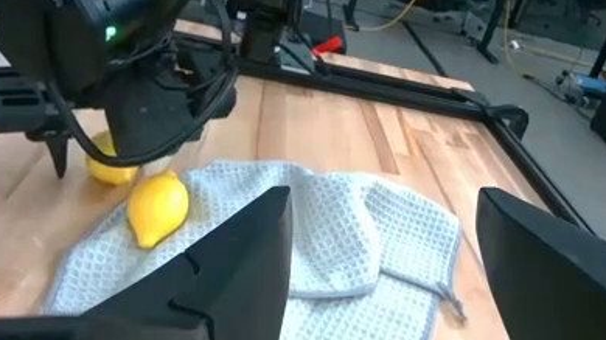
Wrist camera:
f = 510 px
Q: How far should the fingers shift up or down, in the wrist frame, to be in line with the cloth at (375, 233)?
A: Down 185mm
